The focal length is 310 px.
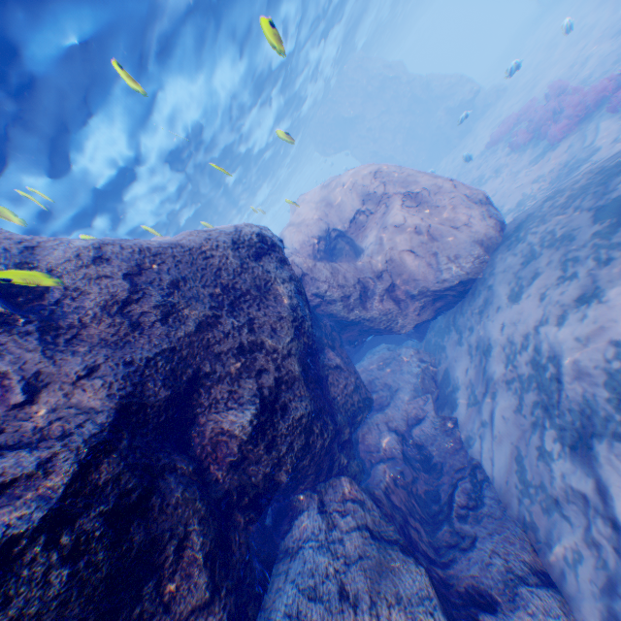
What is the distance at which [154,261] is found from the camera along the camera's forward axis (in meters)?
4.52

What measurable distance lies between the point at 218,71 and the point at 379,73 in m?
23.1

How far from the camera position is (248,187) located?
93.3 ft

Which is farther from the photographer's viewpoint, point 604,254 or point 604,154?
point 604,154

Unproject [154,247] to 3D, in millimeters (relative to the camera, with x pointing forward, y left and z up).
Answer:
(4672, 2343, 942)

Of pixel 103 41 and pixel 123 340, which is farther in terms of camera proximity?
pixel 103 41

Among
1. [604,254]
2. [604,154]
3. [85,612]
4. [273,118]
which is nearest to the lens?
[85,612]

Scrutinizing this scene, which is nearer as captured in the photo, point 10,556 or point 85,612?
point 10,556

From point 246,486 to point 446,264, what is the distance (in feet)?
22.3

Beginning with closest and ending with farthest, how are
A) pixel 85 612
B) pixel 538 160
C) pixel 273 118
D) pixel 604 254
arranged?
pixel 85 612, pixel 604 254, pixel 538 160, pixel 273 118

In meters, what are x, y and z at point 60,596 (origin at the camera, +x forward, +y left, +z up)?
(2.11, 1.70, -1.94)

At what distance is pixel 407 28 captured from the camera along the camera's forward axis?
47.2 metres

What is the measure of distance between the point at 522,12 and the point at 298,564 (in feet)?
252

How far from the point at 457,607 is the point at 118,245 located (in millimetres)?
6695

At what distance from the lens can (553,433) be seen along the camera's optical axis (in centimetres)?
449

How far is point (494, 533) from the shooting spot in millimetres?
4816

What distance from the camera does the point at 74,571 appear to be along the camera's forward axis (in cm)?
219

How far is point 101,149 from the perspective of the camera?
10.2 meters

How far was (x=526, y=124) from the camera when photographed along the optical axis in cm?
1566

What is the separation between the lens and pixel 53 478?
243 centimetres

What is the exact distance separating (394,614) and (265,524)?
7.29 ft

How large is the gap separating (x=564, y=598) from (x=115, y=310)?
21.6 ft

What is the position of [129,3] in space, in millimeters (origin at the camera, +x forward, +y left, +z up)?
(7832, 4565, 7746)
